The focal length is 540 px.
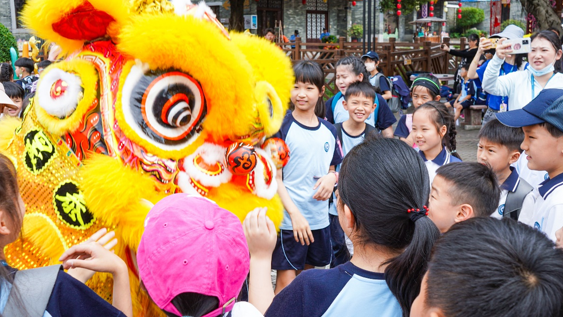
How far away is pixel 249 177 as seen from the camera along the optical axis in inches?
75.6

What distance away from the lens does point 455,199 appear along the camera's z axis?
6.87 ft

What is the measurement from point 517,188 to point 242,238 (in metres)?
1.82

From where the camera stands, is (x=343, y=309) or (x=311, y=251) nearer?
(x=343, y=309)

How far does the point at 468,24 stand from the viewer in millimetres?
33018

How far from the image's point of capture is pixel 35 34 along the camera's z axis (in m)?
1.93

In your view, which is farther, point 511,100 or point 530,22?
point 530,22

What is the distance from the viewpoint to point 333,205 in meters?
3.28

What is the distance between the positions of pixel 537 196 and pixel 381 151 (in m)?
1.09

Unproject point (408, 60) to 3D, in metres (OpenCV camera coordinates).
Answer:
(3.05, -2.35, 13.01)

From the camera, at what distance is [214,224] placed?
1215 millimetres

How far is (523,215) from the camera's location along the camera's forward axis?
89.4 inches

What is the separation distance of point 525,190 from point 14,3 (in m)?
24.7

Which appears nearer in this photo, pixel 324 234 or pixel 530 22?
pixel 324 234

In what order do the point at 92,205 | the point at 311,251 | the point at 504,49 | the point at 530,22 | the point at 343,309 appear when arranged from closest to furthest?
1. the point at 343,309
2. the point at 92,205
3. the point at 311,251
4. the point at 504,49
5. the point at 530,22

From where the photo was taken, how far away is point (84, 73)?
1820mm

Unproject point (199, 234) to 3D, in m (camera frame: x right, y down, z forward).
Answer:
(-0.18, 0.16, 1.19)

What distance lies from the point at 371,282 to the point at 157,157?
2.70 feet

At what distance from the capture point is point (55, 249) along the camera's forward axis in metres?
1.77

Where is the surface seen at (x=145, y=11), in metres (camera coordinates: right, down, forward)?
(-0.46, -0.49, 1.83)

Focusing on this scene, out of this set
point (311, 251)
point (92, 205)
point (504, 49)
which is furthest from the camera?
point (504, 49)

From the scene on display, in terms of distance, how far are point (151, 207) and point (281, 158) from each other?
772mm

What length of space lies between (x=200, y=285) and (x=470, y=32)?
31.3m
